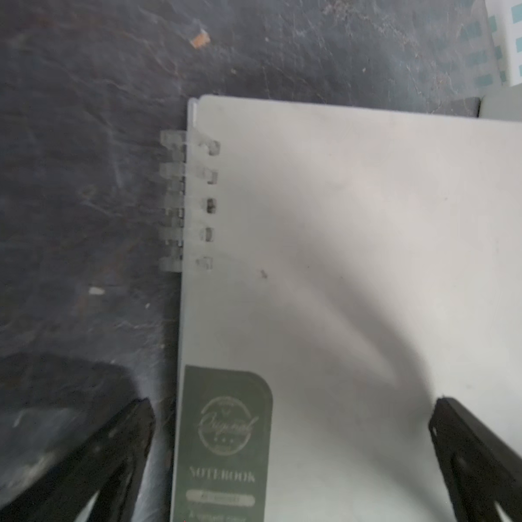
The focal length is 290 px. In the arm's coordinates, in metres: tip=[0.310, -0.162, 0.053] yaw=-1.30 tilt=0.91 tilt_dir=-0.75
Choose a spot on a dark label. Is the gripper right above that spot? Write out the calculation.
Dark label: at (225, 433)
Spot straight below the gripper: (269, 408)
Gap right in the image ≈ -0.010 m
Gap up in the image ≈ -0.009 m
Image right, in the arm's axes = (cos(yaw), sin(yaw)) = (cos(-1.30), sin(-1.30)) = (0.267, -0.964)
Image up, in the arm's axes = (-sin(yaw), cos(yaw)) = (0.964, 0.267)
Move = gap right · image right + gap up · image up = -0.010 · (0.267, -0.964) + (-0.009) · (0.964, 0.267) = (-0.011, 0.007) m
New position = tip + move = (0.310, -0.162) + (-0.011, 0.007) = (0.299, -0.155) m
Length of the move = √((-0.011)² + 0.007²) = 0.013 m
Lined up (within 0.02 m)? 0.013 < 0.02, so yes
